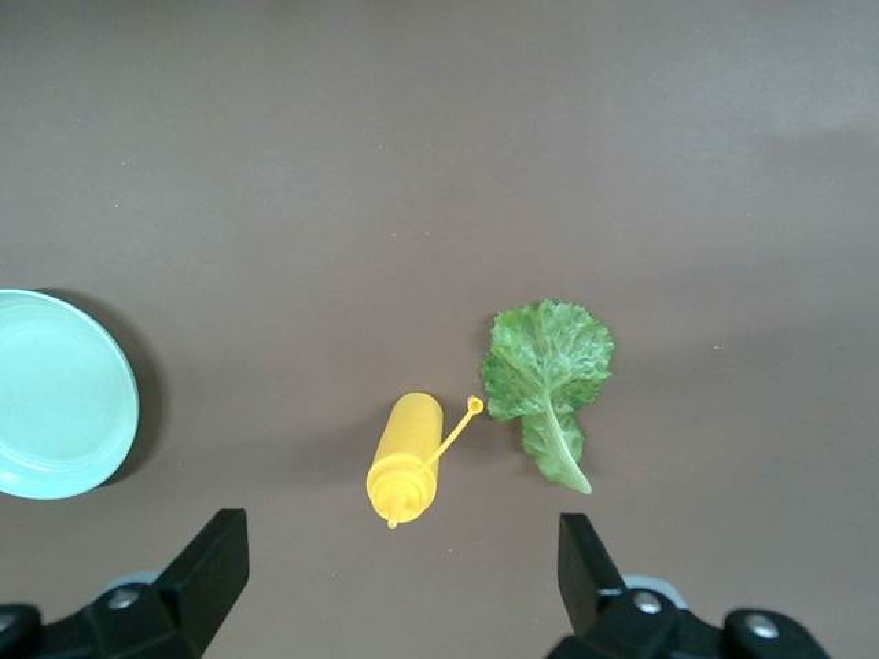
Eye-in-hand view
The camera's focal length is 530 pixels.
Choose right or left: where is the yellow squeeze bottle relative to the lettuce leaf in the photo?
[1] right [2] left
2
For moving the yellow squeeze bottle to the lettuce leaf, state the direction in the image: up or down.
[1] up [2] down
1
